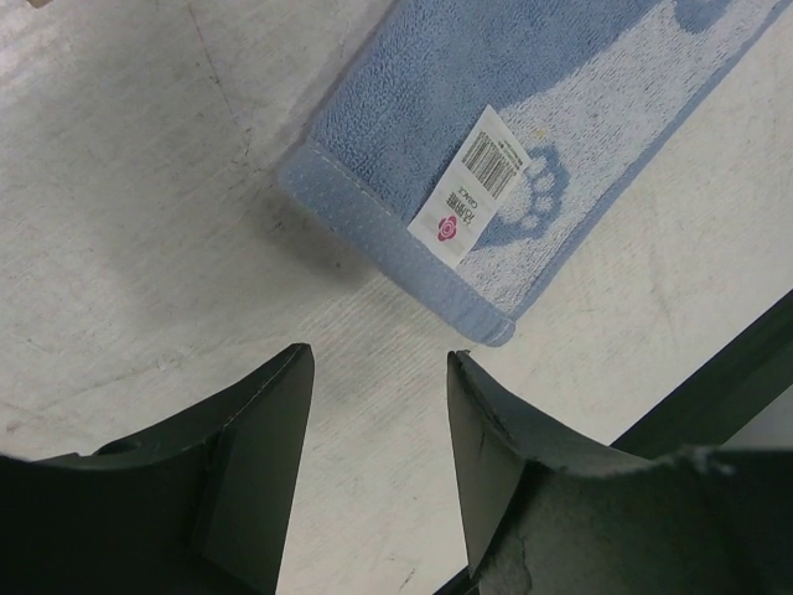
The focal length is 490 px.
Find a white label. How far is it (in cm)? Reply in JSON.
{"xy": [491, 160], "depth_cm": 17.9}
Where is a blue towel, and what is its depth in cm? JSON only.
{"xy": [590, 81], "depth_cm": 18.2}
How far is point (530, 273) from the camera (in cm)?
21.6
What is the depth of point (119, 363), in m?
0.15
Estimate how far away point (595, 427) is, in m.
0.31
